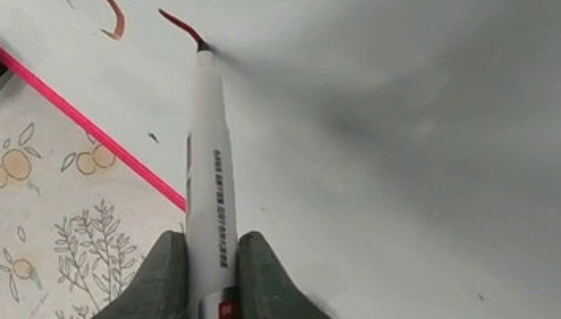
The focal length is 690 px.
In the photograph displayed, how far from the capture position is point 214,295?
0.12m

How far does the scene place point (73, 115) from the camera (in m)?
0.24

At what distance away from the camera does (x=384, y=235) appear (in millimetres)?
199

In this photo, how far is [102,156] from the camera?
0.882ft

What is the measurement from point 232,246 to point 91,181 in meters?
0.15

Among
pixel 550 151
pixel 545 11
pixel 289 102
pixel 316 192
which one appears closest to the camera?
pixel 545 11

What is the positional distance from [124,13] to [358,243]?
96 mm

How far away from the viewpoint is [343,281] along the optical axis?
0.23 metres

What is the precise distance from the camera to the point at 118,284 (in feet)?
0.90

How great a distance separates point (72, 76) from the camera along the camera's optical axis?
227 millimetres

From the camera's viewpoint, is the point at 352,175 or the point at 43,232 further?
the point at 43,232

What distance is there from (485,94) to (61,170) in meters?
0.18

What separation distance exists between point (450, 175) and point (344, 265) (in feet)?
0.21

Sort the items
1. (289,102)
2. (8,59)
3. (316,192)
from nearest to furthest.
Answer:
(289,102) < (316,192) < (8,59)

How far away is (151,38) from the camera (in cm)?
19.1

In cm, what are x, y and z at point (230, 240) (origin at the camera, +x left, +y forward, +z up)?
(1.0, 13.2, -1.6)

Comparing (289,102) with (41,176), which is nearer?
(289,102)

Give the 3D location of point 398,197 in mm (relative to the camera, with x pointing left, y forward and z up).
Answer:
(-31, 184, -10)

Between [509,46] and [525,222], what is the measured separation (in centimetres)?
4.9

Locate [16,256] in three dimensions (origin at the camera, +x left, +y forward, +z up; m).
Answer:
(0.109, 0.273, -0.040)

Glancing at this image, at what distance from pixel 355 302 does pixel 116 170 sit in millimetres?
107

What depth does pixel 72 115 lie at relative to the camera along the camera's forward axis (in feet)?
0.80
